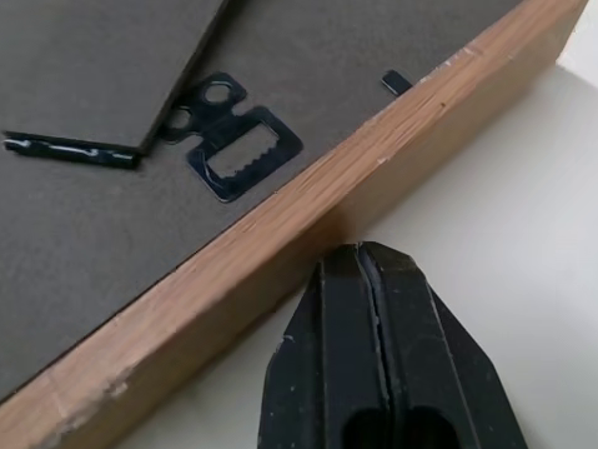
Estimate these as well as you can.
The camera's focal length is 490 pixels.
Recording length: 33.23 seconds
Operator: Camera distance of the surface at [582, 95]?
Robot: 126 mm
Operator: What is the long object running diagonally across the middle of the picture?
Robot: A wooden frame edge
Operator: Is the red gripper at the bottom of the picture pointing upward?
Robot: It points upward, but it's black, not red
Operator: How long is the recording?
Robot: 33.23 seconds
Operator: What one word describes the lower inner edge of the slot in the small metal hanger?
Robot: Serrated
